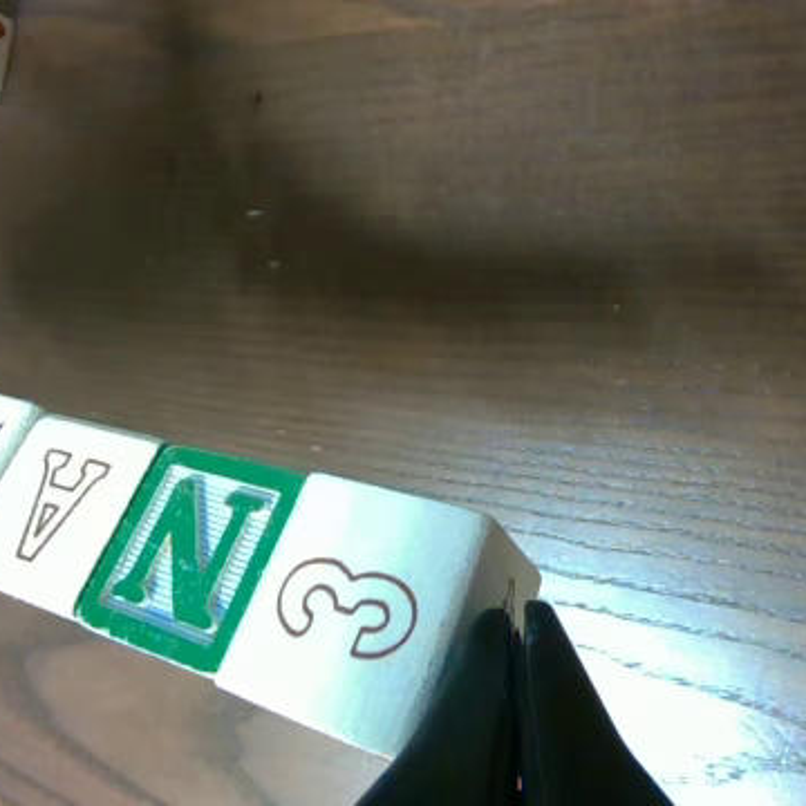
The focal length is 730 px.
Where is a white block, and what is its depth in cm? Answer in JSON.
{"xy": [397, 563], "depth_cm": 9.1}
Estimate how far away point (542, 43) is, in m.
0.19
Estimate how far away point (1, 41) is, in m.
0.26
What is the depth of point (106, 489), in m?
0.11
